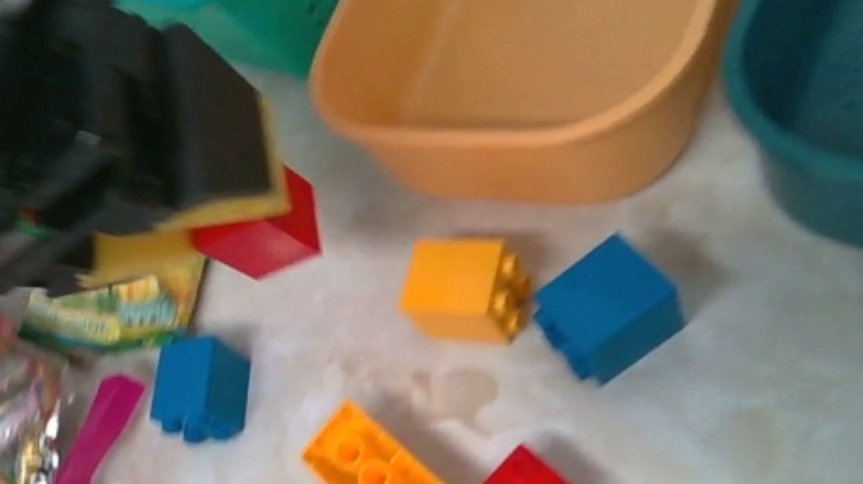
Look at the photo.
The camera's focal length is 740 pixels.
Is the blue lego seen at (612,306) too wide to fit in the gripper, which opens to 70 mm? Return a boolean.
Answer: False
answer left or right: which way must the blue lego seen at (612,306) move to be horizontally centred in the image?
Answer: left
